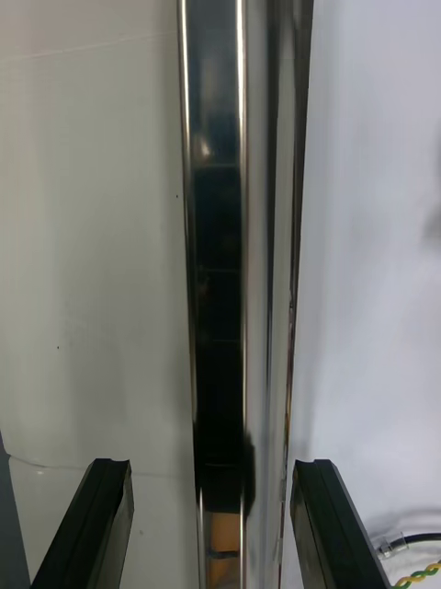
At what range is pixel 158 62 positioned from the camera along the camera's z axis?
87mm

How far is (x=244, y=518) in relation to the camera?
82 mm

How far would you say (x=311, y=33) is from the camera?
0.081 m

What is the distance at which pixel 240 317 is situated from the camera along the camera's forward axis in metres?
0.071

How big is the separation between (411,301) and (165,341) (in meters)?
0.068

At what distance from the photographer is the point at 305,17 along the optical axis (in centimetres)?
7.8

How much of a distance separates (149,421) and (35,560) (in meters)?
0.086

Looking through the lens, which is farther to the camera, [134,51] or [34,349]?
[34,349]

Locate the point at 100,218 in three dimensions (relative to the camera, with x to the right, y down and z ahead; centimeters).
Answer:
(-3.1, -2.1, 9.9)

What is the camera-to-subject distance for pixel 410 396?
4.03 inches

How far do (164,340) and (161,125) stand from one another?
0.058 m

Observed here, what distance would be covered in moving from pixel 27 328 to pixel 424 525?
139 millimetres

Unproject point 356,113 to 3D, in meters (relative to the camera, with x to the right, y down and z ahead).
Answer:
(0.034, -0.043, 0.085)

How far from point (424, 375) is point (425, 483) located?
0.037 meters

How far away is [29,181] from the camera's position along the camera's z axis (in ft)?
0.325

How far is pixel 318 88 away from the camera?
84mm

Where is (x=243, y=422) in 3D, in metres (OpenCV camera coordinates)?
(0.006, 0.027, 0.076)

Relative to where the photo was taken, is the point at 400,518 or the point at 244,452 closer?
the point at 244,452

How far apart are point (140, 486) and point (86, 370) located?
4.6 cm

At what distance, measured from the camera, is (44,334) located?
0.112m
